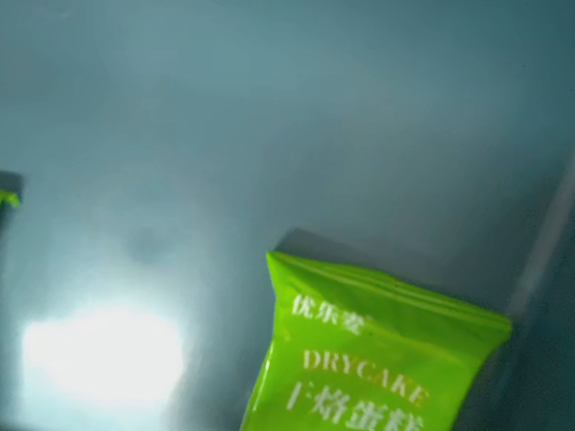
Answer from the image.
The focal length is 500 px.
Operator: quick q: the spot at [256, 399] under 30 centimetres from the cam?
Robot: yes
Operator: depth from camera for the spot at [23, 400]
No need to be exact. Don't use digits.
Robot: thirteen centimetres
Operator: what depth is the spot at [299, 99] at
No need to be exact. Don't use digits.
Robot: thirteen centimetres
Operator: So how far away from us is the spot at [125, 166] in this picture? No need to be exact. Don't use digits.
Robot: twelve centimetres
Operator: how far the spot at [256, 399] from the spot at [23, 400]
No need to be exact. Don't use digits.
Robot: seven centimetres
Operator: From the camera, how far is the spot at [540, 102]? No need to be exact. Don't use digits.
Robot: thirteen centimetres
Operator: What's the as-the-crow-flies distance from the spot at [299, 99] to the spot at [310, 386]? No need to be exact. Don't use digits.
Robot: six centimetres
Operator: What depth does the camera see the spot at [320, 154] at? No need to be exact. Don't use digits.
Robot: thirteen centimetres
